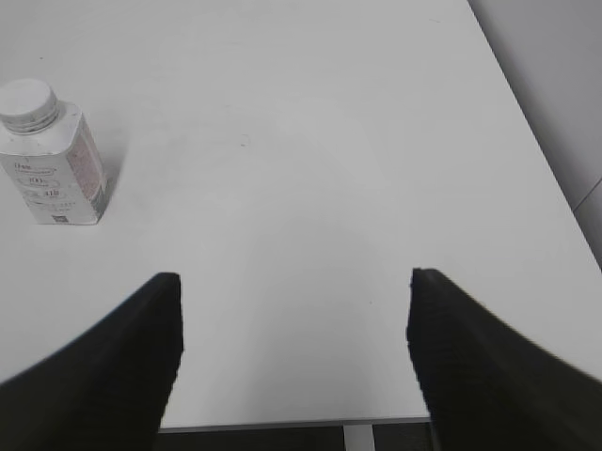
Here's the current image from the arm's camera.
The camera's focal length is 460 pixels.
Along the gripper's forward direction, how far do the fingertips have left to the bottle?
Approx. 22.4 cm
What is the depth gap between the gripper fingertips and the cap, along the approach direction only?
Approx. 22.9 cm
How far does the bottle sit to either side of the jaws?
17.4 cm to the left
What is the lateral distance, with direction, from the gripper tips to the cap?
18.2 cm to the left
